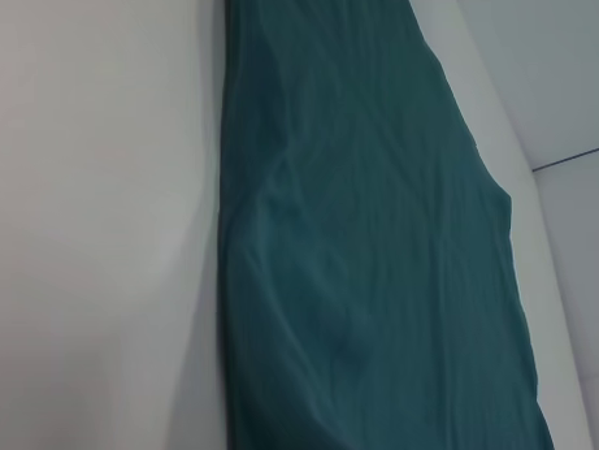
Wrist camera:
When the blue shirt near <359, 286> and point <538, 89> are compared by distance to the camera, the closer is the blue shirt near <359, 286>.
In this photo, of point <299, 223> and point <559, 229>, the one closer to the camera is point <299, 223>.
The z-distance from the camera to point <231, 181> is 11.6 inches.
